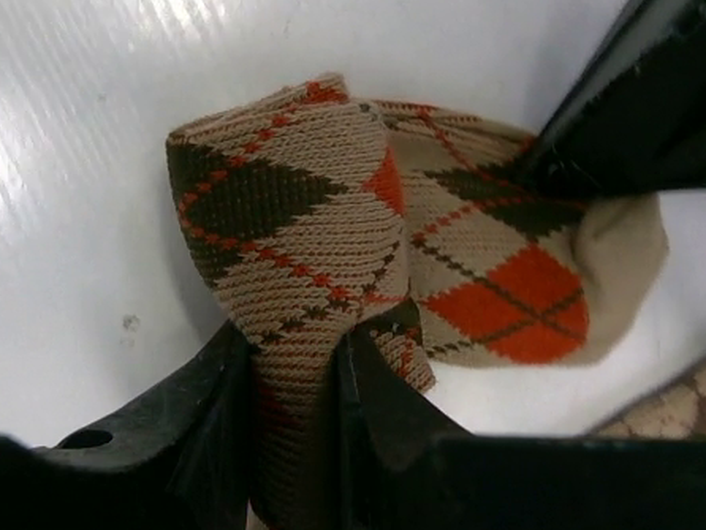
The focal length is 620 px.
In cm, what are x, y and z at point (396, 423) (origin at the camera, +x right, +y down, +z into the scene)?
(0.6, 2.0, 8.1)

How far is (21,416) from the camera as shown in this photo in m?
0.147

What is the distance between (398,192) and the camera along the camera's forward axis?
12.6 centimetres

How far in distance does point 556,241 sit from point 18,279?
0.134 metres

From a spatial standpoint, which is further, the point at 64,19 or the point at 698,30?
the point at 64,19

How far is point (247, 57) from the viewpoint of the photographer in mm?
152

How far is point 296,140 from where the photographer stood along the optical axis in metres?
0.114

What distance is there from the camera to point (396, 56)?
16.6 centimetres

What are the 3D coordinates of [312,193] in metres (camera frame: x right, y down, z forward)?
(-0.007, -0.013, 0.114)

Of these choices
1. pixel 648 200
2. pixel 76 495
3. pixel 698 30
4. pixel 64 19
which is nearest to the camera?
pixel 76 495

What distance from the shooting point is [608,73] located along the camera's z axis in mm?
136

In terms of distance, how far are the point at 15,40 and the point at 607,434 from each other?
20.1 cm

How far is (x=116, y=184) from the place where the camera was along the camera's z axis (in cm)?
14.6

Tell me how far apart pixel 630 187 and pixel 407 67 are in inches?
2.56

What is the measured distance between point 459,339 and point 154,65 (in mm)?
101

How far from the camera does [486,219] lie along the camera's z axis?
159 millimetres

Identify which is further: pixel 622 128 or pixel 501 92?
pixel 501 92

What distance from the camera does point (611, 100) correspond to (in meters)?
0.136

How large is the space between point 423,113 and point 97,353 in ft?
0.337

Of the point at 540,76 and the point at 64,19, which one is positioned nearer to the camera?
the point at 64,19

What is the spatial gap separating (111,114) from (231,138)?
0.048 m

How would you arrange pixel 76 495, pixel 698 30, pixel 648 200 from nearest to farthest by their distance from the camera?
pixel 76 495, pixel 698 30, pixel 648 200

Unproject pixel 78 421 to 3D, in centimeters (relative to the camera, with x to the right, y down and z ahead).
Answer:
(-6.8, 3.9, 15.2)
